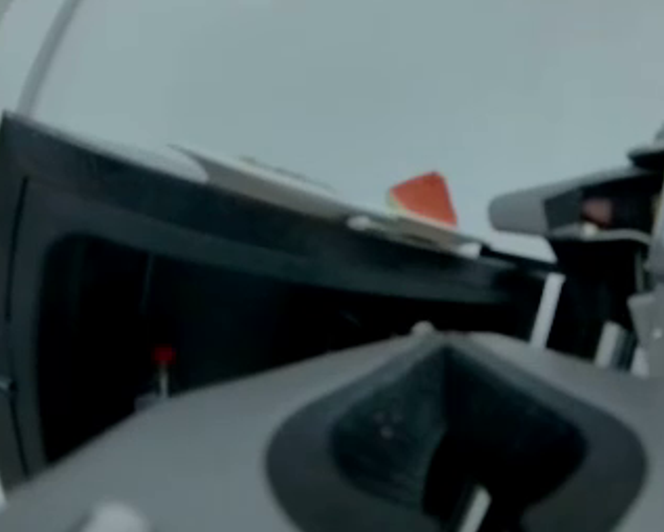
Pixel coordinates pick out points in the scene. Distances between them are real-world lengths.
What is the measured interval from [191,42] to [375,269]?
18.12 inches

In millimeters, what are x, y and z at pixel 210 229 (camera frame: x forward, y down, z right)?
(141, -14, -53)

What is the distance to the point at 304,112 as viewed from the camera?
0.479 m

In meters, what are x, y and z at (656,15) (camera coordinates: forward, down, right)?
(0.296, -0.530, 0.686)

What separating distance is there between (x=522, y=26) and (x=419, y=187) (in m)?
0.686

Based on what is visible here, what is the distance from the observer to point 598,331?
19.6cm

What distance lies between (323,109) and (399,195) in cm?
29.9

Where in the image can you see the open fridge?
[84,275]

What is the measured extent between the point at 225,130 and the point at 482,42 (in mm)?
565

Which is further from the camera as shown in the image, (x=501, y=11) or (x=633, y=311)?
(x=501, y=11)

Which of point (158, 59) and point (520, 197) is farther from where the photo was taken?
point (158, 59)

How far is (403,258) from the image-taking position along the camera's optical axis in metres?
0.182

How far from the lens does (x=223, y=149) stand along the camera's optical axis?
1.528 ft

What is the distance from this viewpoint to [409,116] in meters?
0.526

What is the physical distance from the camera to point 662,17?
0.286 metres

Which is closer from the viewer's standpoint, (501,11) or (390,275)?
(390,275)

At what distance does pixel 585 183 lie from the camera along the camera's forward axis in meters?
0.117

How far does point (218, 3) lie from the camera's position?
0.392m
